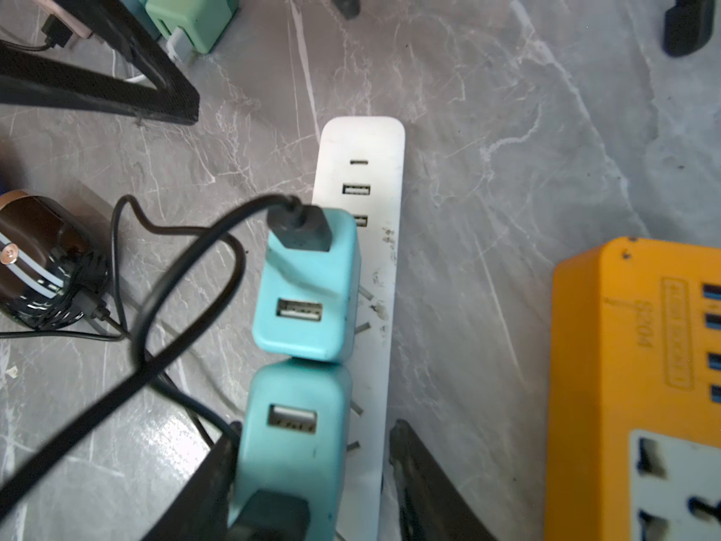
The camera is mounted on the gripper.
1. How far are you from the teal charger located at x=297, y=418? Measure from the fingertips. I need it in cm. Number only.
2.2
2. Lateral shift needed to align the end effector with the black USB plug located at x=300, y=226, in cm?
left 0.6
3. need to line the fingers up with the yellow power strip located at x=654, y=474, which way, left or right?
right
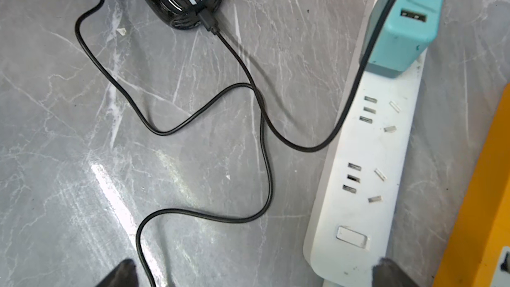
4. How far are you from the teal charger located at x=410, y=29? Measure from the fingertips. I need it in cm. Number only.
12.2
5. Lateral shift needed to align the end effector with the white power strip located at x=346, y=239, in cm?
right 5.0
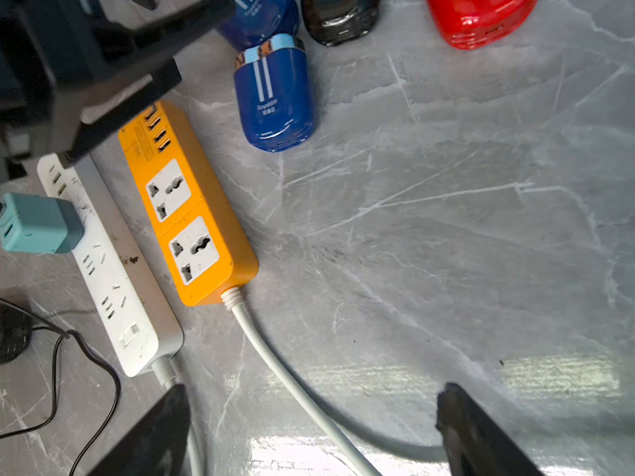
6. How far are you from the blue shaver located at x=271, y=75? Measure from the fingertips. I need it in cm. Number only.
18.8
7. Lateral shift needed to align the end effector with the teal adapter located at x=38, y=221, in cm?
left 21.4
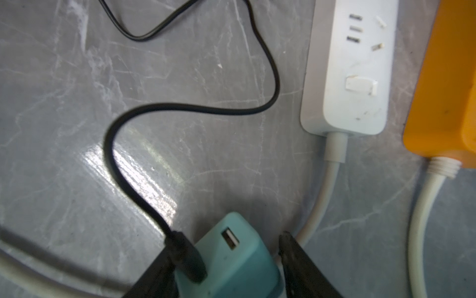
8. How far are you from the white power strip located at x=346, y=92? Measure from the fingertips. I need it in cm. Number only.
10.1
